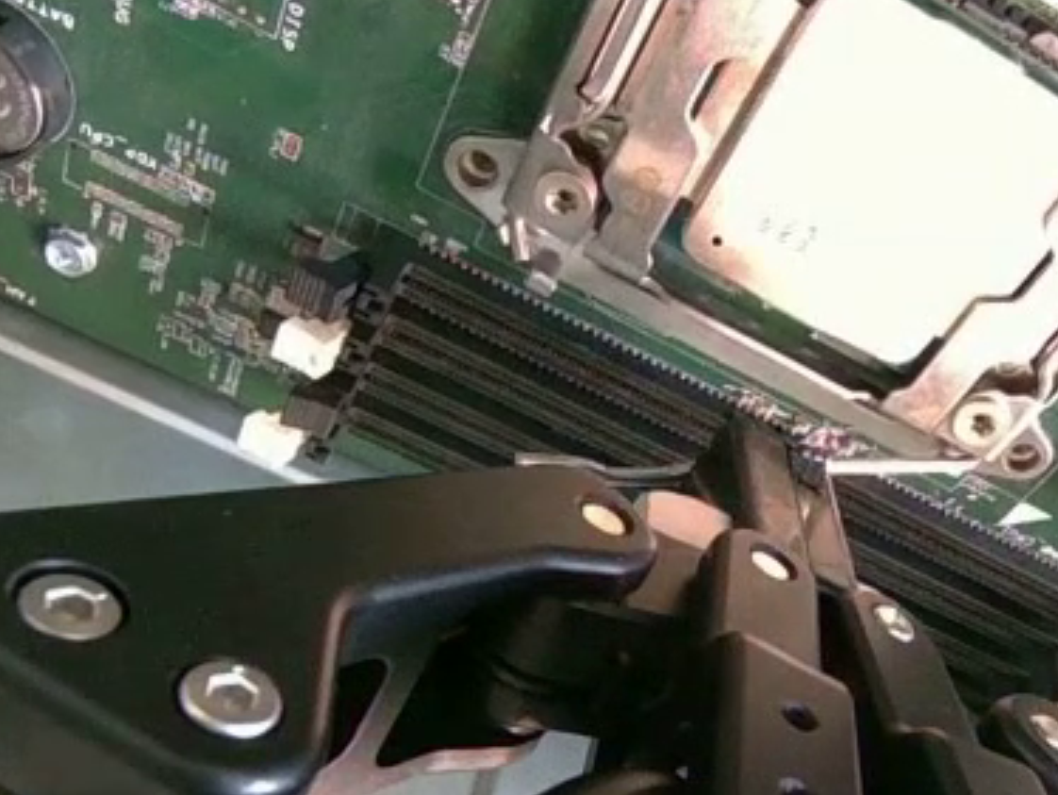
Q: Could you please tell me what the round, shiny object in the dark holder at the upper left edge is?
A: It appears to be a coin cell battery in its holder.
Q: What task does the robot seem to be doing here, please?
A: Working on the memory slots of a computer motherboard
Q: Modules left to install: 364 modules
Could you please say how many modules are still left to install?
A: 364 modules
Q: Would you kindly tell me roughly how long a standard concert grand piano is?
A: A concert grand piano is usually about 2.7 metres (9 feet) long.
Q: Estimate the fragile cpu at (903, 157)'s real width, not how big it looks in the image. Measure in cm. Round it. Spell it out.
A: Four centimetres.
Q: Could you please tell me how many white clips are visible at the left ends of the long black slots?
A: Two white clips
